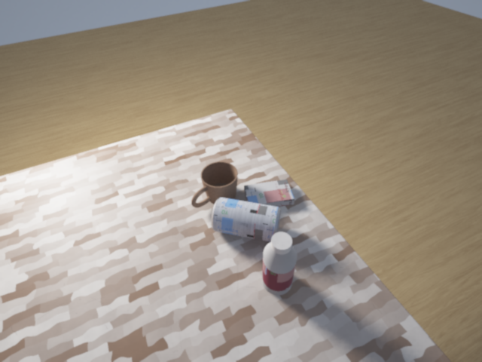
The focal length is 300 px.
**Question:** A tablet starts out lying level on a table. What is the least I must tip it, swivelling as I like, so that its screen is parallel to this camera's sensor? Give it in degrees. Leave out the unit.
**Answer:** 44

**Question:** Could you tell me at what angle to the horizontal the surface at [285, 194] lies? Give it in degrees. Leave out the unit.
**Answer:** 0

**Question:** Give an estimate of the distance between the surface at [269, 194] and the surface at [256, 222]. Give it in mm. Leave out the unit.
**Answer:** 114

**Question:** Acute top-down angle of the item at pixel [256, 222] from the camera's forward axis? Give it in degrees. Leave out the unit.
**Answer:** 74

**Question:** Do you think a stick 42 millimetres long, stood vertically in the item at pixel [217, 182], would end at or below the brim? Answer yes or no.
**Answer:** yes

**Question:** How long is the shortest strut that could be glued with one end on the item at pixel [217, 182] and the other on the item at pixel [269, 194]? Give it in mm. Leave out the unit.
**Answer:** 16

